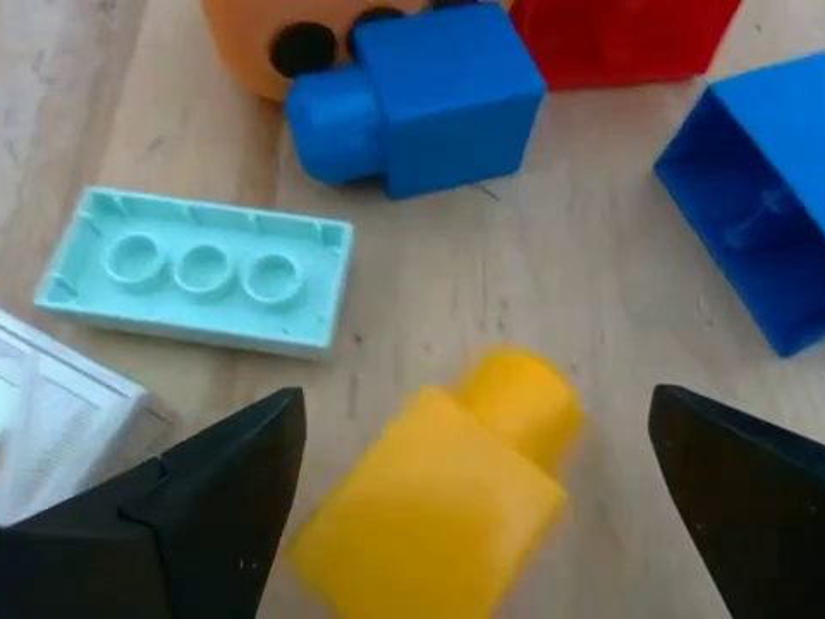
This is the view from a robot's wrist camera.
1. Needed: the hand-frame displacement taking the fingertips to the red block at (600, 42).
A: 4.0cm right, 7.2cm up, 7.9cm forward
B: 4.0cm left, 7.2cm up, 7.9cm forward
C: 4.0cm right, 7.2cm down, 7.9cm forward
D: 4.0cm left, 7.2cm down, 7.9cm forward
A
